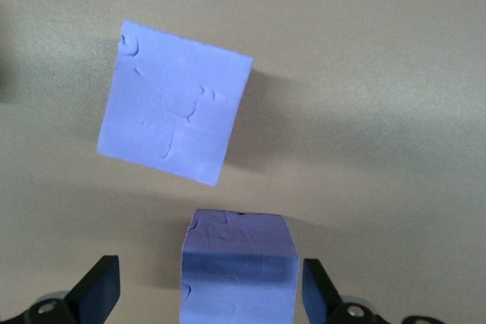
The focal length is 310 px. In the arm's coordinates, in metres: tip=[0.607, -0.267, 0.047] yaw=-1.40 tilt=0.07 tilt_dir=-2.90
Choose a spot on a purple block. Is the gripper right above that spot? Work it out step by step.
Purple block: at (241, 281)
Where the gripper would land: (211, 273)
Error right in the image ≈ 0.016 m
Error up in the image ≈ -0.002 m
Image right, in the arm's axes = (cos(yaw), sin(yaw)) = (cos(-1.40), sin(-1.40)) = (0.170, -0.985)
Image up, in the arm's axes = (-sin(yaw), cos(yaw)) = (0.985, 0.170)
Move = error right × image right + error up × image up = 0.016 × (0.170, -0.985) + (-0.002) × (0.985, 0.170) = (0.001, -0.016) m
New position = tip + move = (0.607, -0.267) + (0.001, -0.016) = (0.608, -0.283) m
Length of the move = √(0.001² + (-0.016)²) = 0.016 m
Lined up (within 0.02 m)? 0.016 < 0.02, so yes
